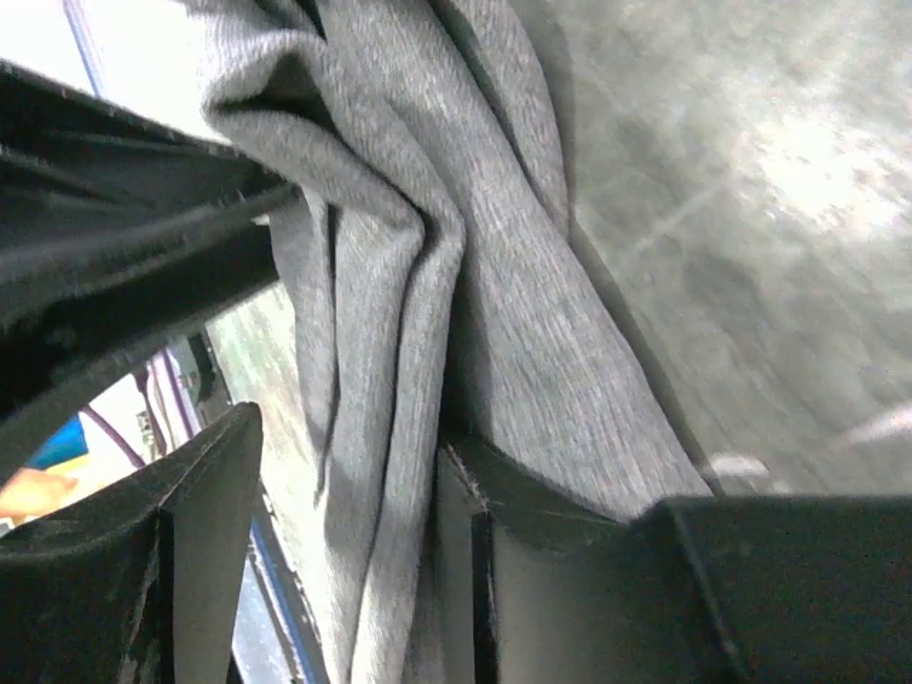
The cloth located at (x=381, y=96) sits seven centimetres from the gripper's fingertips.
